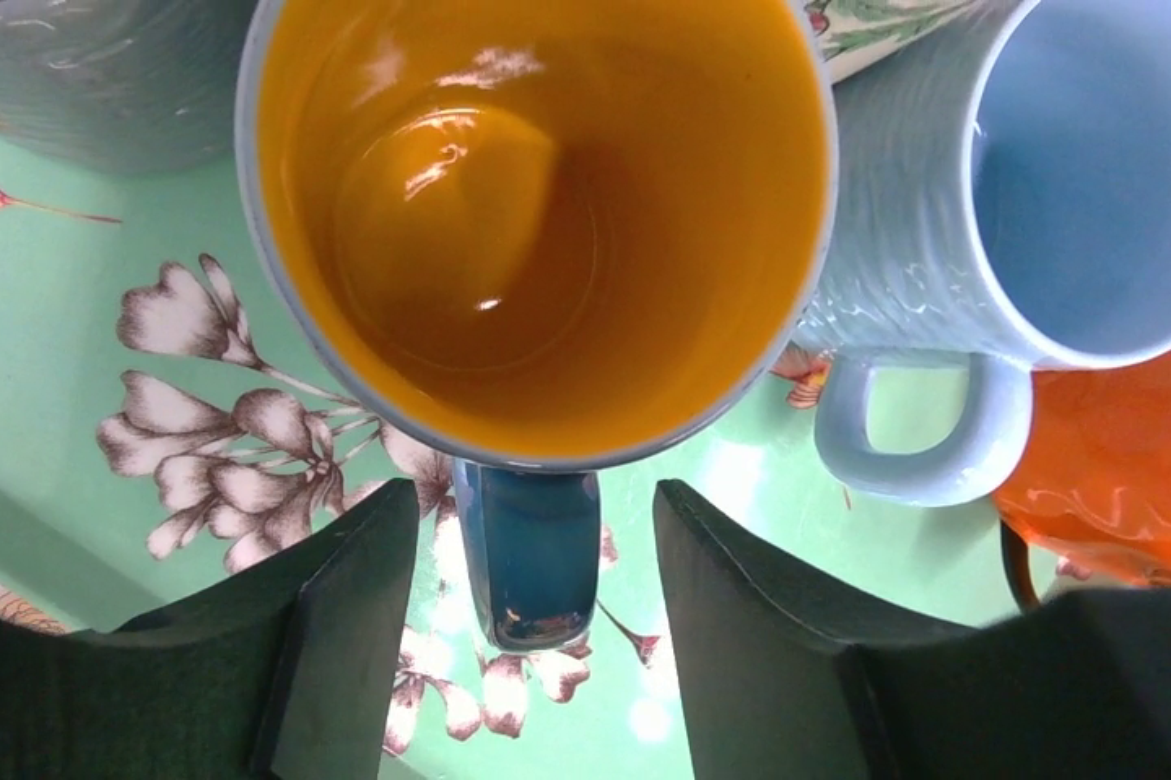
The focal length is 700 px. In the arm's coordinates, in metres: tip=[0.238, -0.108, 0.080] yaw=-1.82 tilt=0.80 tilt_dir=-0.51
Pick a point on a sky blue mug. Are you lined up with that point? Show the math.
Sky blue mug: pixel (1031, 251)
Going straight down, the gripper lands at: (539, 485)
Gap right in the picture: about 0.168 m
Gap up in the picture: about 0.058 m
Picture right, in the arm's axes = (cos(yaw), sin(yaw)) = (cos(-1.82), sin(-1.82)) = (-0.247, -0.969)
Picture up, in the arm's axes = (-sin(yaw), cos(yaw)) = (0.969, -0.247)
Move = gap right * picture right + gap up * picture up = 0.168 * (-0.247, -0.969) + 0.058 * (0.969, -0.247) = (0.015, -0.177) m
New position = tip + move = (0.238, -0.108) + (0.015, -0.177) = (0.253, -0.285) m
Distance to move = sqrt(0.015^2 + (-0.177)^2) = 0.178 m
Lined up (within 0.02 m)? 0.178 >= 0.02, so no
